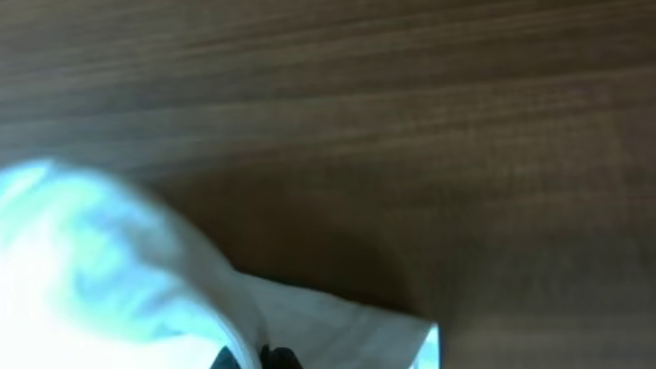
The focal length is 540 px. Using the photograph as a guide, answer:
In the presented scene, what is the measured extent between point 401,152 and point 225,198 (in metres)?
0.078

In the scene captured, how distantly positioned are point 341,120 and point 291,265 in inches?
2.55

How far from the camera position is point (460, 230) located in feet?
0.724

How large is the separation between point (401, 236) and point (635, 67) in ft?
0.353

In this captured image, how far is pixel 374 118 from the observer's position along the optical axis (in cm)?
22.7

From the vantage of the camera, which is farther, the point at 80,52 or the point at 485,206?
the point at 80,52

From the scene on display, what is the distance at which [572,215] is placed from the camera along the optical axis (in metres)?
0.215

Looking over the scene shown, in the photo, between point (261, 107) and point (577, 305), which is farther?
point (261, 107)

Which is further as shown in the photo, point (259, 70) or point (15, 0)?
point (15, 0)

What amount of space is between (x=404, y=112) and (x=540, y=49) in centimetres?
5.7

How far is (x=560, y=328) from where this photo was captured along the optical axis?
0.214 meters

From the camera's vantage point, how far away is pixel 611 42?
0.705 ft

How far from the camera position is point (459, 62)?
0.732 ft

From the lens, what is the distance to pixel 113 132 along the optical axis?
24.6cm

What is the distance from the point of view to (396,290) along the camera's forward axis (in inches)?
8.81

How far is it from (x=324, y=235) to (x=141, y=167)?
91 millimetres

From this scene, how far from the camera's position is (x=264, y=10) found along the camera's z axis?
0.236 metres

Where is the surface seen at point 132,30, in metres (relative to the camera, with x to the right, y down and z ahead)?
(-0.094, -0.073, 0.246)

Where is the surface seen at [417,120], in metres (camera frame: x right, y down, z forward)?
(0.036, -0.026, 0.225)

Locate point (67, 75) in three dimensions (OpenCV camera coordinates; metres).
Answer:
(-0.129, -0.054, 0.251)

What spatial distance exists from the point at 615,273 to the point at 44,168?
0.824 ft
